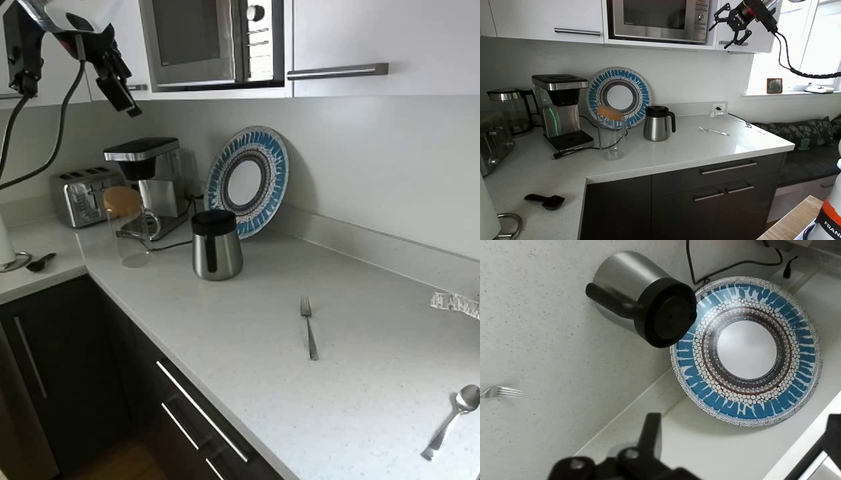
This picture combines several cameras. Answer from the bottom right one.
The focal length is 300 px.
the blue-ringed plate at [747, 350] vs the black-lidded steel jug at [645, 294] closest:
the black-lidded steel jug
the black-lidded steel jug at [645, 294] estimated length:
22 cm
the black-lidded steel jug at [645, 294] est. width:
13 cm
